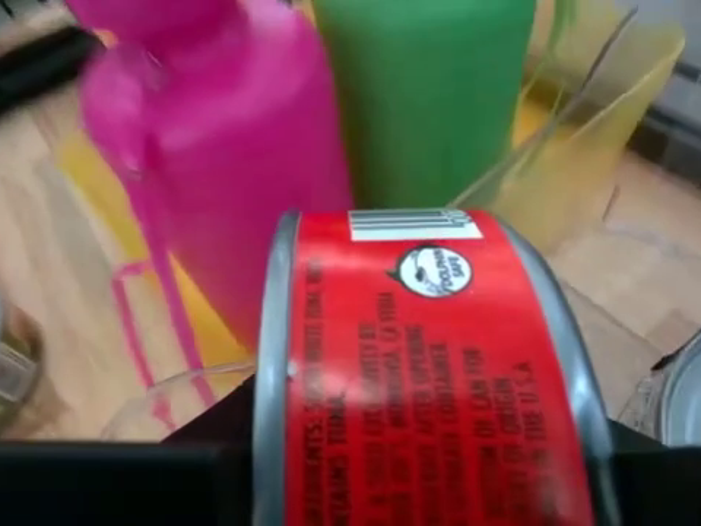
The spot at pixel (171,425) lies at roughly 8.3 in from the camera.
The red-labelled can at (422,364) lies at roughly 2.3 in from the camera.
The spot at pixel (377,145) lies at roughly 6.7 in from the camera.
